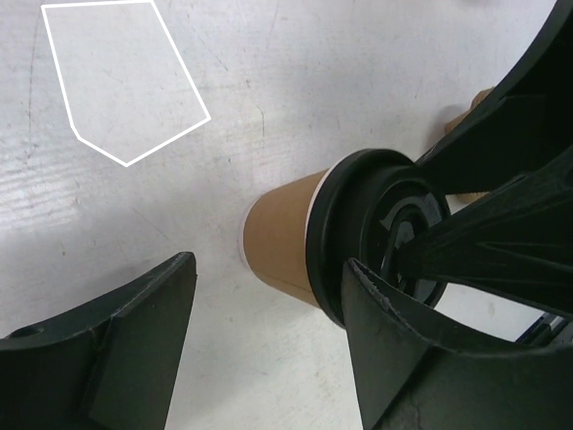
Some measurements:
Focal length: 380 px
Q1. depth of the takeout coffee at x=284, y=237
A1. 7.3 inches

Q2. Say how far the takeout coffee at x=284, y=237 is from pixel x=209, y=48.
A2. 5.2 inches

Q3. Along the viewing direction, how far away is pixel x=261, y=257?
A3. 8.4 inches

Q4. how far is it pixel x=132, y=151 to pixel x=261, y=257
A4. 3.6 inches

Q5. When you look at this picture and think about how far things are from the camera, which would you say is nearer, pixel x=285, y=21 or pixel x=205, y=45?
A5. pixel x=205, y=45

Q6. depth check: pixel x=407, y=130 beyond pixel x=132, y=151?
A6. yep

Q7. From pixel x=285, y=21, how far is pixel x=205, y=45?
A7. 2.7 inches

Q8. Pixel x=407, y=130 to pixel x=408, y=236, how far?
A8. 7.8 inches

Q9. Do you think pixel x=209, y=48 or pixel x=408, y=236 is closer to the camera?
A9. pixel x=408, y=236

